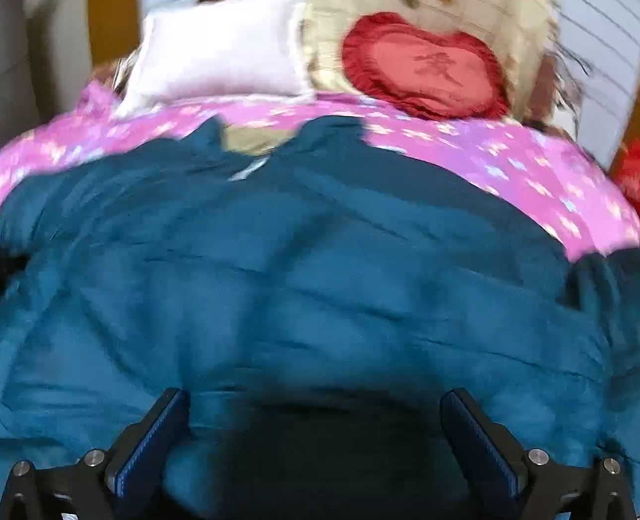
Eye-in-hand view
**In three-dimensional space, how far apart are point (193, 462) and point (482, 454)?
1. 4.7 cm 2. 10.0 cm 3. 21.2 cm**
2

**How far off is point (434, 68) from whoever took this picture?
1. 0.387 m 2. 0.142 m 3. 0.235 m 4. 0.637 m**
4

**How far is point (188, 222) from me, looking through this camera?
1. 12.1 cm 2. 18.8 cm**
2

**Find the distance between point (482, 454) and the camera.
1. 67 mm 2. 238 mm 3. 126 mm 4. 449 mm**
1

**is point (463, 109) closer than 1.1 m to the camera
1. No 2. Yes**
2

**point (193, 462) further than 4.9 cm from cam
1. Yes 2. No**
1

